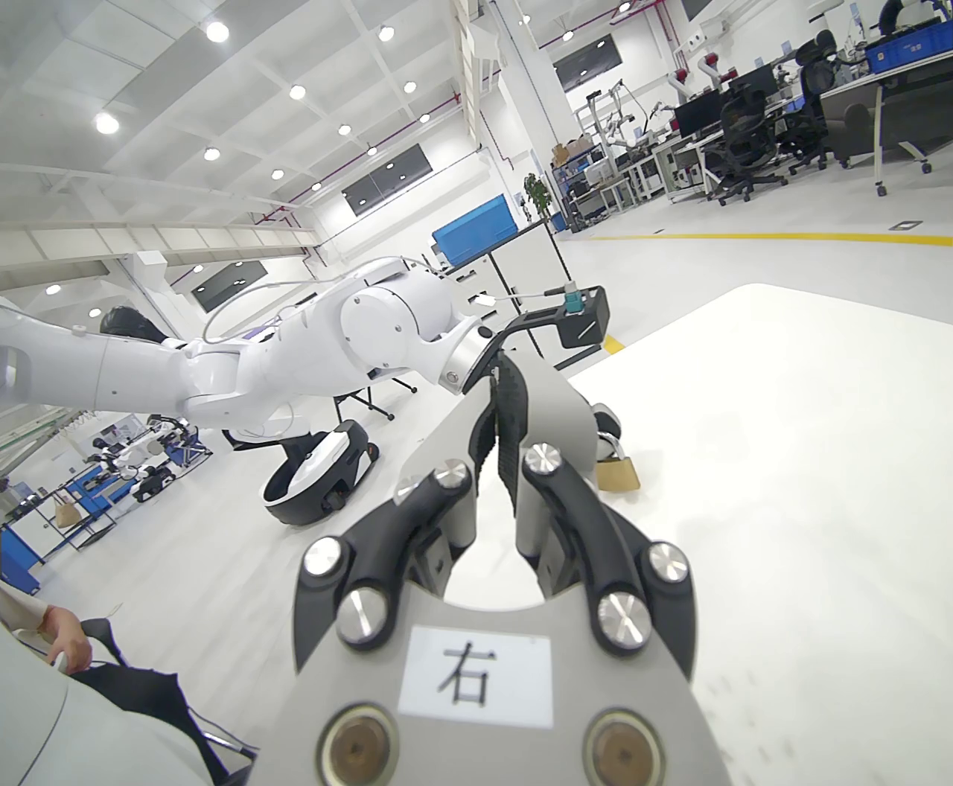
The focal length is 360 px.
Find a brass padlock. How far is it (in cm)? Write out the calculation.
Position in the image: (616, 475)
Edges: (618, 440), (618, 492)
Span in pixels = 492 − 440 = 52 px
True span ≈ 5.3 cm
Distance from the camera = focal length × true span / span in pixels = 360 × 5.3 / 52 = 36.7 cm
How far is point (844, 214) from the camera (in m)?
2.10
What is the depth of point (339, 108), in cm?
518.1
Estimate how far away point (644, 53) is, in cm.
594.5
